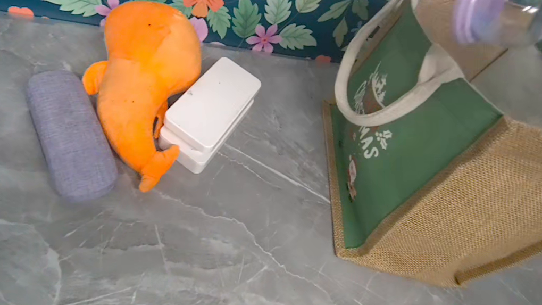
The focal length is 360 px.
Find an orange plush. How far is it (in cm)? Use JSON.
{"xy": [152, 67], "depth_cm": 40.7}
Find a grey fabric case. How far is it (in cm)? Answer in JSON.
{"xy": [74, 142], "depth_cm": 36.0}
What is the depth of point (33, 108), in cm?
37.7
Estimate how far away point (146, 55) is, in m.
0.405
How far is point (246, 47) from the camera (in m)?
0.611
